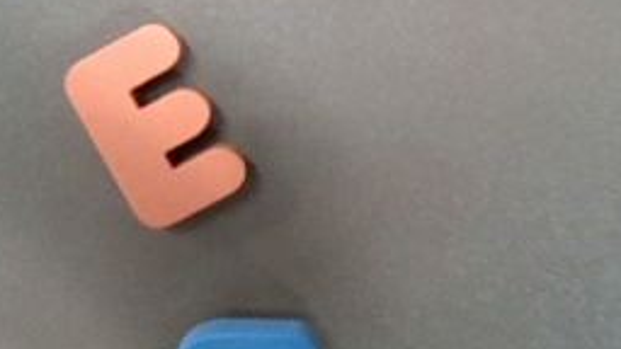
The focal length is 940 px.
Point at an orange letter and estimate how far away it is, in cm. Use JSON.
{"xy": [134, 134], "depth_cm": 15.6}
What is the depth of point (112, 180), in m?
0.17
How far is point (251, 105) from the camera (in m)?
0.16
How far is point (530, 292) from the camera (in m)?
0.17
